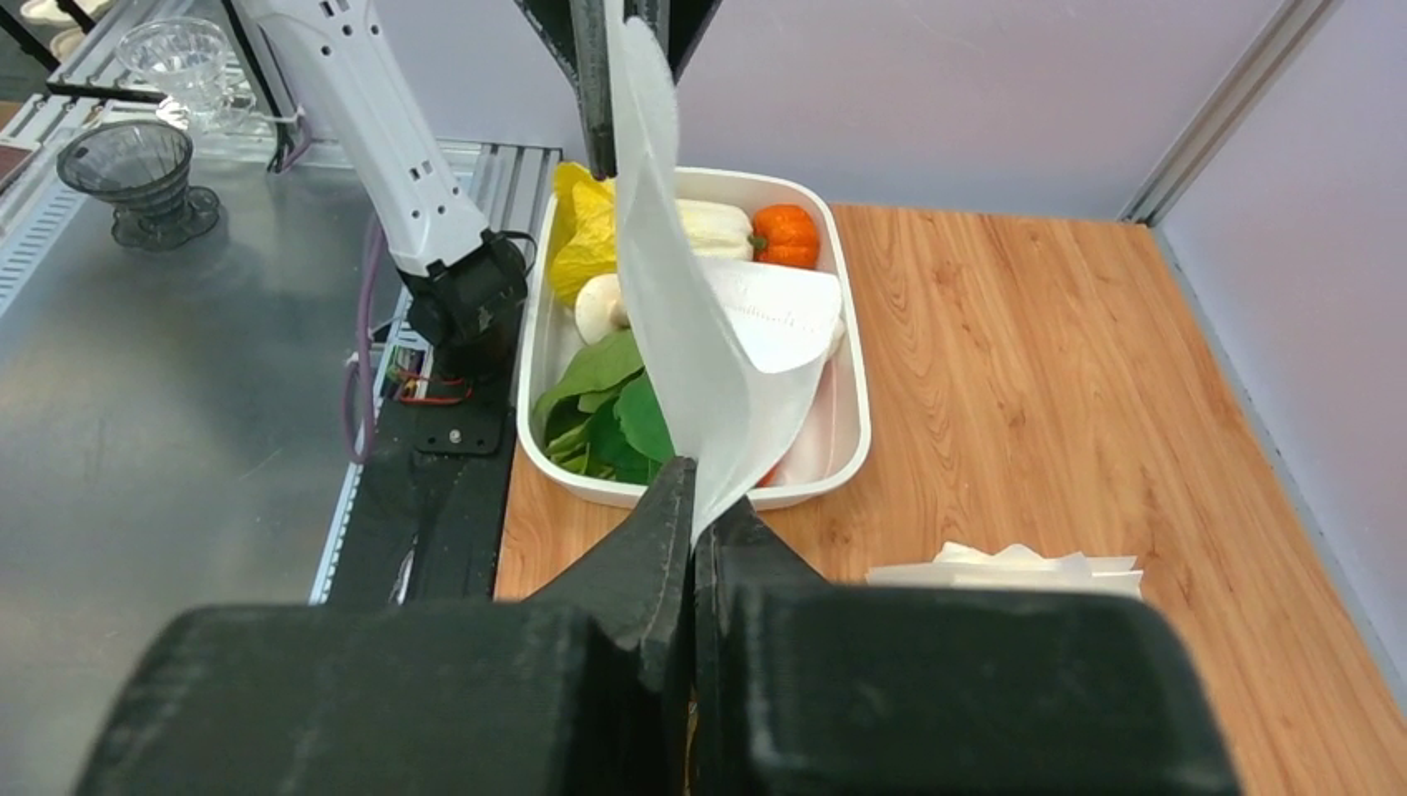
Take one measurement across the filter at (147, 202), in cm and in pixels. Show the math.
Real span ≈ 12.3 cm
Edges: (108, 125), (170, 248)
Apparent span = √((170 − 108)² + (248 − 125)²) = 138 px
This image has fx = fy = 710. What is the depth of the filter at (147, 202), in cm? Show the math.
Depth = focal length × real span / apparent span = 710 × 12.3 / 138 = 63.3 cm
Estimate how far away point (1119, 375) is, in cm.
71.9
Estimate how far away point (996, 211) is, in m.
0.897
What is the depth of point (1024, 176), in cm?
85.2
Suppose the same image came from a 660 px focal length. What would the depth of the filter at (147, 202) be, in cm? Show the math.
Depth = focal length × real span / apparent span = 660 × 12.3 / 138 = 58.8 cm
